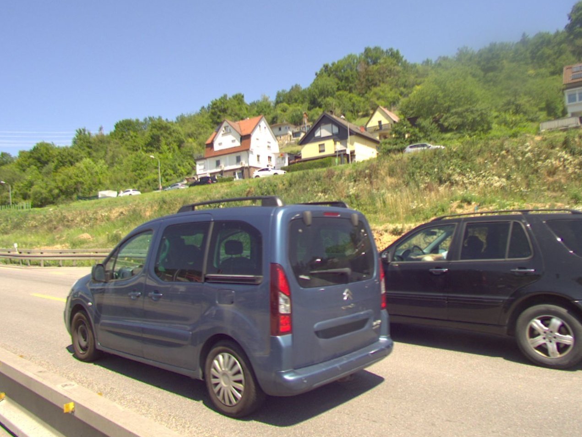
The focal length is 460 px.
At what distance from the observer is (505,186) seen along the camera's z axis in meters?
28.8

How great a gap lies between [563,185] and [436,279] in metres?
29.1

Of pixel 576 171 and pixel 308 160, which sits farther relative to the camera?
pixel 308 160

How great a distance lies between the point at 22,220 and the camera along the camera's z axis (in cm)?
6798

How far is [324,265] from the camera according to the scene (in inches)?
127

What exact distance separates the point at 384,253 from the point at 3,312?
948 cm

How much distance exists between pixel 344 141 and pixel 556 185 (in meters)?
41.4

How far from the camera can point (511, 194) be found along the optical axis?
2770 cm

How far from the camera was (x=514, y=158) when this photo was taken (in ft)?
101

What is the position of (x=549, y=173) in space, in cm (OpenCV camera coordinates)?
(1620, -273, 2887)

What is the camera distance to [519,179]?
28.7 metres

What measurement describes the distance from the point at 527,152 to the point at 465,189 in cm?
821

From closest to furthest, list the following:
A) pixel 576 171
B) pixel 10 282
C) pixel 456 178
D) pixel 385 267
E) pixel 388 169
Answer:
pixel 385 267 < pixel 10 282 < pixel 576 171 < pixel 456 178 < pixel 388 169

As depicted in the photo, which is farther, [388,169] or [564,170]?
[388,169]

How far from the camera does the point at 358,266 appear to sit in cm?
302

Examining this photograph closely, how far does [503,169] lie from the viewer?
100 ft

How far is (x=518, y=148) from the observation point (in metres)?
31.8

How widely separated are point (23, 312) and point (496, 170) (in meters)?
29.0

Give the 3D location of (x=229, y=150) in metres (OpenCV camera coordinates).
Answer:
(-10.58, -11.34, 78.76)

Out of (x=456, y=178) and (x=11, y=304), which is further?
(x=456, y=178)

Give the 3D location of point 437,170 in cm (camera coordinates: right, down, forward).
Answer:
(1049, -330, 3272)

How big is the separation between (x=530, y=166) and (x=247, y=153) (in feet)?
173

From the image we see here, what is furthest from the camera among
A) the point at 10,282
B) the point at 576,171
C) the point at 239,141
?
the point at 239,141
